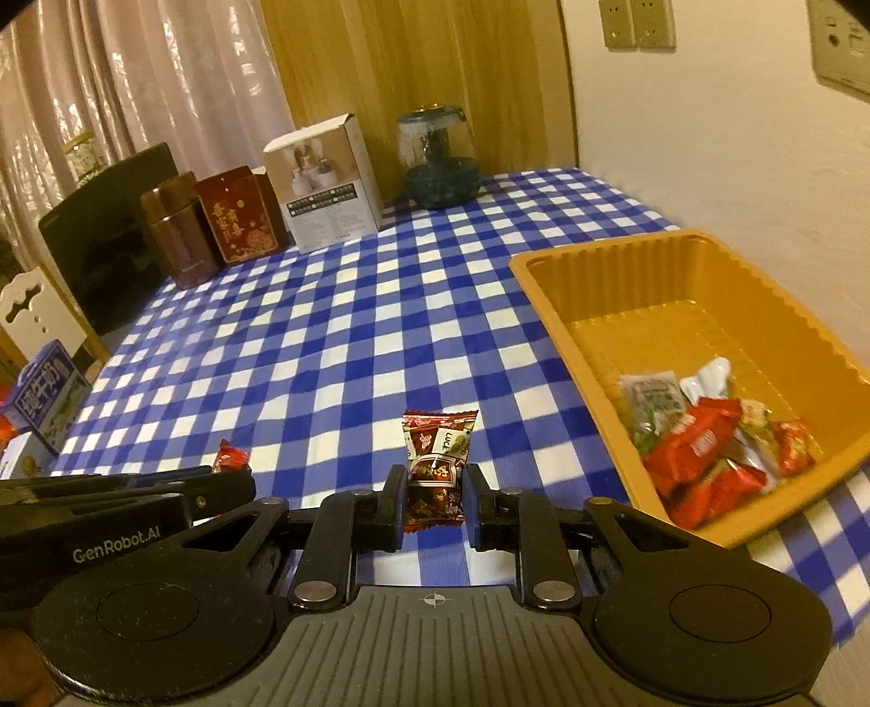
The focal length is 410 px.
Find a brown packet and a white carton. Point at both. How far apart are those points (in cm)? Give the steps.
Brown packet: at (439, 440), depth ≈ 14.8 cm
White carton: at (318, 168), depth ≈ 52.6 cm
Gap in the image plane ≈ 36.9 cm
Depth gap = 52.6 − 14.8 = 37.8 cm
Straight-line distance = √(gap in the image plane² + depth gap²) = √(36.9² + 37.8²) = 52.8 cm
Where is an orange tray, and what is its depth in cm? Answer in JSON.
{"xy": [672, 300], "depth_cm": 34.8}
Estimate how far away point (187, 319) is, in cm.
54.0
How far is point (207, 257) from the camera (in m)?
0.62
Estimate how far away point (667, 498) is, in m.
0.19
